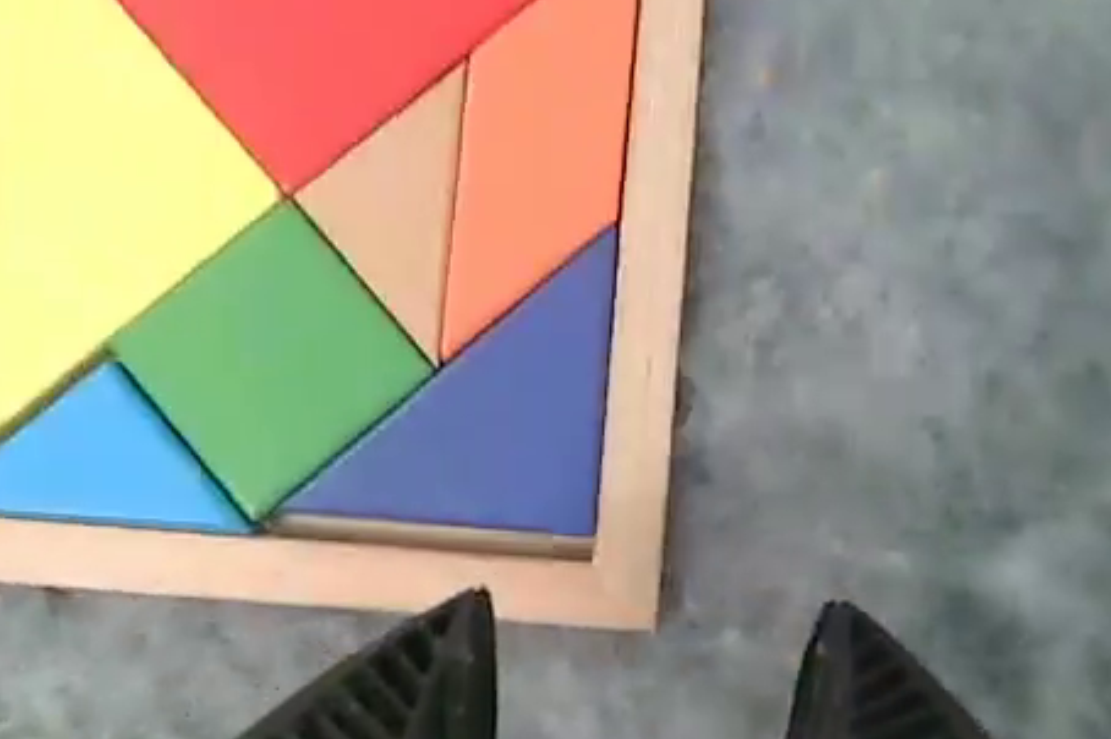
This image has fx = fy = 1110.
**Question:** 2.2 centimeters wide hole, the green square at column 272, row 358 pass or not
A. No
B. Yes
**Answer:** A. No

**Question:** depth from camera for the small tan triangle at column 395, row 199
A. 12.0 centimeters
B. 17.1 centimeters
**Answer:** B. 17.1 centimeters

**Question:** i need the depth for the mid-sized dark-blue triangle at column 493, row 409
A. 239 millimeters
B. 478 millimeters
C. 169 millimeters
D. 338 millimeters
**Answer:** C. 169 millimeters

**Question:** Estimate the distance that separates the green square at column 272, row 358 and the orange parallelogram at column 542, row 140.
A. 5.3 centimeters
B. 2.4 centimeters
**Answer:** A. 5.3 centimeters

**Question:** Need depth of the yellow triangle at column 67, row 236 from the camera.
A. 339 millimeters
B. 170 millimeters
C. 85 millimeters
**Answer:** B. 170 millimeters

